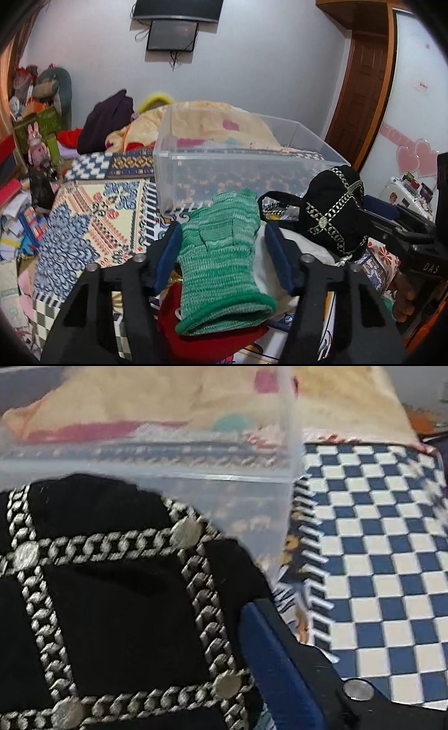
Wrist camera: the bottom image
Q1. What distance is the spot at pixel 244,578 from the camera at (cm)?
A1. 12.4 centimetres

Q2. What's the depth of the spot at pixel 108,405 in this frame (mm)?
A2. 307 millimetres

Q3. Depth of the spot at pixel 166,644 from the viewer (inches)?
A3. 4.5 inches

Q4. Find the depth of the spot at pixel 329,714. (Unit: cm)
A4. 7.7 centimetres

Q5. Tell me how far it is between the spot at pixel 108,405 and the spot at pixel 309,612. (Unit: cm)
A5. 22.1 centimetres

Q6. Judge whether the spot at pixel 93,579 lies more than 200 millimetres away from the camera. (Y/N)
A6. N

